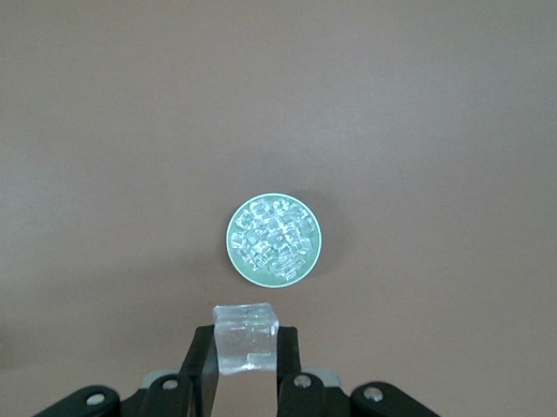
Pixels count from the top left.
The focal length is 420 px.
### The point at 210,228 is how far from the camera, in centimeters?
63.6cm from the camera.

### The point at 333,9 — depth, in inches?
Its depth is about 24.0in.

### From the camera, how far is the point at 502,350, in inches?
That's 25.1in.

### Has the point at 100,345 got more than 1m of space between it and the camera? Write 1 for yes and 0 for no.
0

